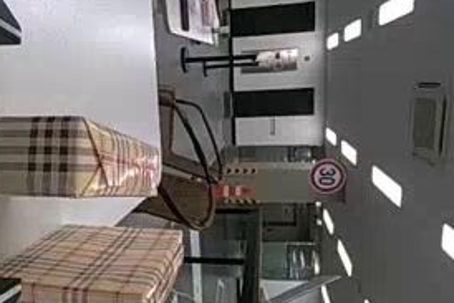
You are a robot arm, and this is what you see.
Question: The plaid box near (48, 156) stays put; if you carried the round red-rimmed sign there, would you move it right or left across the image?
Answer: left

Question: Does the width of the round red-rimmed sign exceed 94 centimeters?
Answer: nope

Question: Judging by depth from the camera, is the round red-rimmed sign closer or farther than the plaid box near (48, 156)?
Answer: farther

